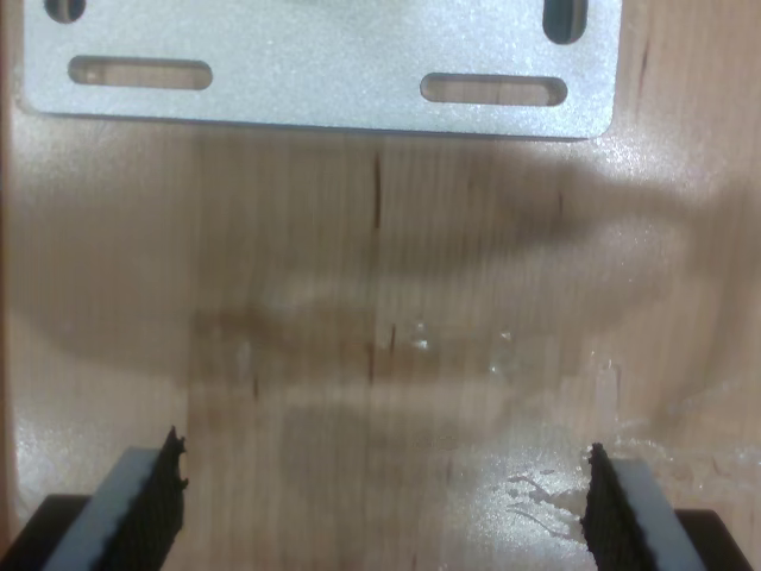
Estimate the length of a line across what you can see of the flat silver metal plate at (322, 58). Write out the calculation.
Actual size ≈ 12.3 cm
Opposite edges: (24, 70), (616, 70)
Size in pixels = 616 - 24 = 592 px
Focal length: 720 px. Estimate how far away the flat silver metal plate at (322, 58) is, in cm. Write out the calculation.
Distance from the camera = focal length * actual size / size in pixels = 720 * 12.3 / 592 = 15.0 cm
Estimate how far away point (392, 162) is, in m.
0.157
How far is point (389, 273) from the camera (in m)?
0.162
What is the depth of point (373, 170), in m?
0.158
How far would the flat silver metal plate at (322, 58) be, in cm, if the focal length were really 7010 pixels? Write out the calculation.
Distance from the camera = focal length * actual size / size in pixels = 7010 * 12.3 / 592 = 145.6 cm
